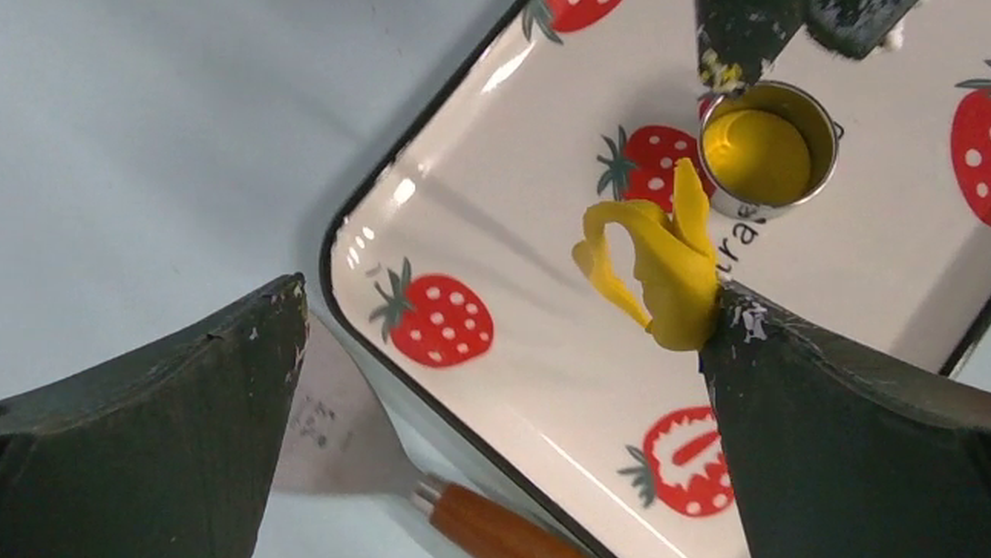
- the strawberry-print tray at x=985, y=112 left-right offset relative to the gripper: right by 9.2in
- gripper approach offset of the strawberry-print tray: 6.1in
